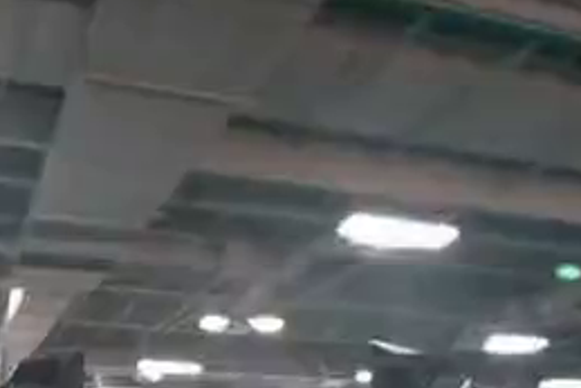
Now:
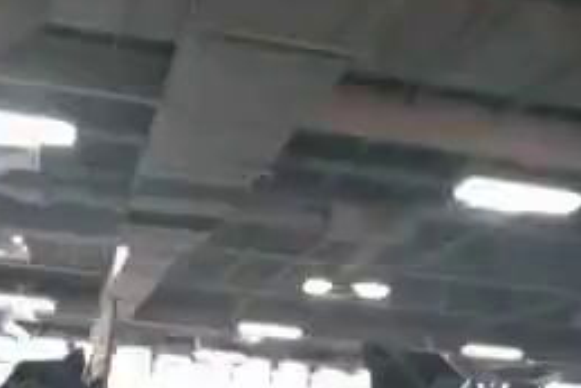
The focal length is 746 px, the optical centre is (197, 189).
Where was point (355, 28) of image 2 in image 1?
[236, 77]
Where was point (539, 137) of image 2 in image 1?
[415, 176]
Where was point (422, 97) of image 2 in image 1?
[306, 139]
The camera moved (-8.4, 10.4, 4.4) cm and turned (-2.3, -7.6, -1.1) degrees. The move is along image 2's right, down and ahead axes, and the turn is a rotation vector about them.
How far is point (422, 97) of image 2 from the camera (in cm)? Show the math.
In image 1: (306, 139)
Lens distortion: small
Corrected for the turn = (306, 139) rotated by (2.3, 7.6, 1.1) degrees = (412, 110)
Parallax in y = 110 - 97 = 13 px
Pixels from centre = 110 - 189 = -79 px
Depth = (focal length * move down - pixels from centre * move ahead) / parallax = (746 * 10.4 - (-79) * 4.4) / 13 = (7758.4 - (-347.6)) / 13 = 8106 / 13 = 623.5 cm
